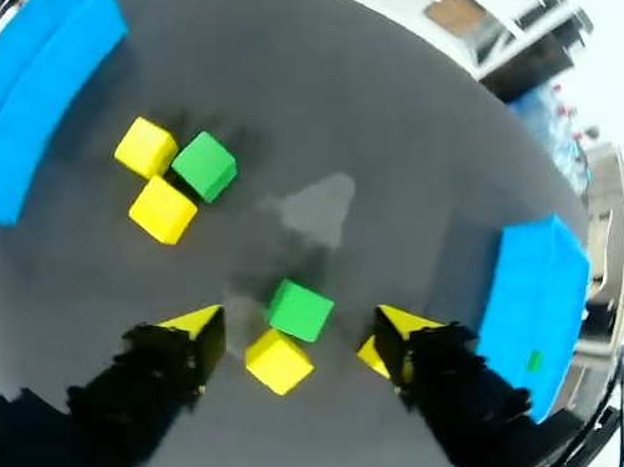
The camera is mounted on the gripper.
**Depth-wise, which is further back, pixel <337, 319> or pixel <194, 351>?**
pixel <337, 319>

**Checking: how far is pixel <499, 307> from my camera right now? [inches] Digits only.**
8.1

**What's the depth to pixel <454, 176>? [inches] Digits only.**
8.5

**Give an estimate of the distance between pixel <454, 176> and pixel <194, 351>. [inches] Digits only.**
9.4

